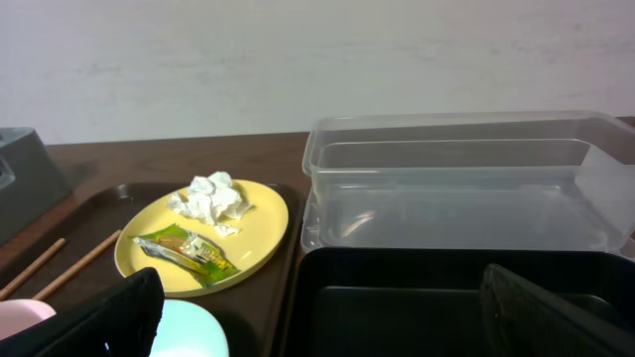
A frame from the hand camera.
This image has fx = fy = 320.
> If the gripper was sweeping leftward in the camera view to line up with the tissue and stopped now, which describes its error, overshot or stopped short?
stopped short
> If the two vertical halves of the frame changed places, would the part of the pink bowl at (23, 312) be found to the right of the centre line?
yes
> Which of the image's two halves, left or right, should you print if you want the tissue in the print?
left
